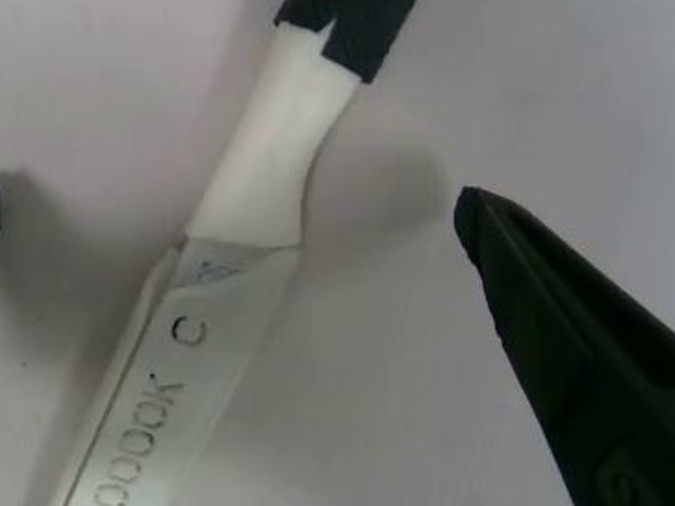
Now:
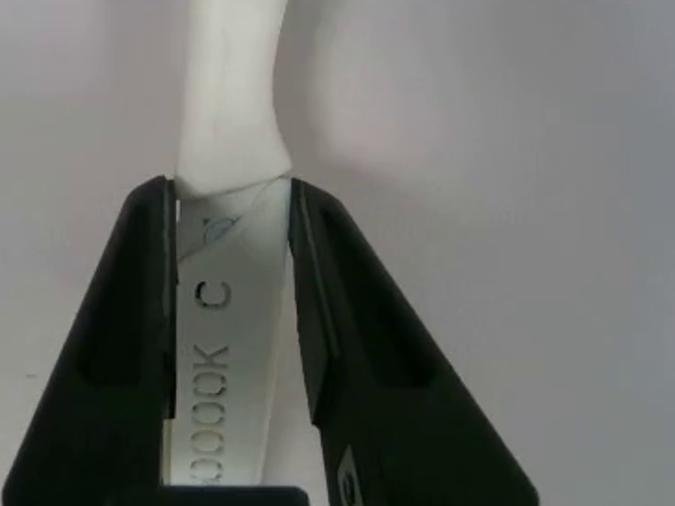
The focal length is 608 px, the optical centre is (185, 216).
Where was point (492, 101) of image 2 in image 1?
[543, 66]
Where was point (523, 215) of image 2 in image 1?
[566, 196]
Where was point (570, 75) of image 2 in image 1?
[626, 41]
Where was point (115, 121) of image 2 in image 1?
[114, 66]
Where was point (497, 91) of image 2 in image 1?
[549, 55]
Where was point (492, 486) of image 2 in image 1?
on the gripper
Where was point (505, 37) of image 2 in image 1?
out of view
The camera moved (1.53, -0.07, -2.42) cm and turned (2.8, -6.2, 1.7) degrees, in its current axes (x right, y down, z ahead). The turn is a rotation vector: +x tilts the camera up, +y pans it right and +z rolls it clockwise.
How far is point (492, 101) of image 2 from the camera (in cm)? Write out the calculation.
In image 1: (543, 66)
Lens distortion: small
Corrected for the turn = (543, 66) rotated by (-2.8, 6.2, -1.7) degrees = (628, 75)
Shift in x = 628 - 492 = 136 px
Pixels from centre = 628 - 185 = 443 px
Depth = (focal length · move right - pixels from centre · move ahead) / shift = (608 · 1.53 - 443 · (-2.42)) / 136 = (930.24 - (-1072.06)) / 136 = 2002.3 / 136 = 14.7 cm
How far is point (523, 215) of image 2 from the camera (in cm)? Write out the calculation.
In image 1: (566, 196)
Lens distortion: small
Corrected for the turn = (566, 196) rotated by (-2.8, 6.2, -1.7) degrees = (664, 212)
Shift in x = 664 - 523 = 141 px
Pixels from centre = 664 - 185 = 479 px
Depth = (focal length · move right - pixels from centre · move ahead) / shift = (608 · 1.53 - 479 · (-2.42)) / 141 = (930.24 - (-1159.18)) / 141 = 2089.42 / 141 = 14.8 cm
